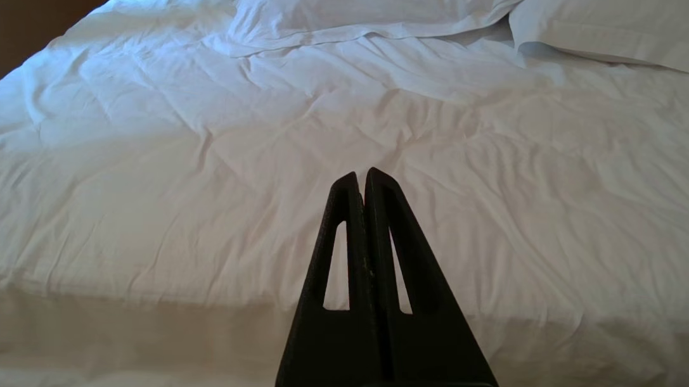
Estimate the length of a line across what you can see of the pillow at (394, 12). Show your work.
Real size ≈ 62.1 cm
Opposite edges: (237, 12), (507, 12)
Size in the image = 507 - 237 = 270 px
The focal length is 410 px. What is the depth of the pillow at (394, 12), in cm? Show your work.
Depth = focal length × real size / size in the image = 410 × 62.1 / 270 = 94.3 cm
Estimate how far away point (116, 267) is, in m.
0.519
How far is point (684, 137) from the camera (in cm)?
65.4
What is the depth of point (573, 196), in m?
0.567
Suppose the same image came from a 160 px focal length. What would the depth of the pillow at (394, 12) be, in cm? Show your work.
Depth = focal length × real size / size in the image = 160 × 62.1 / 270 = 36.8 cm
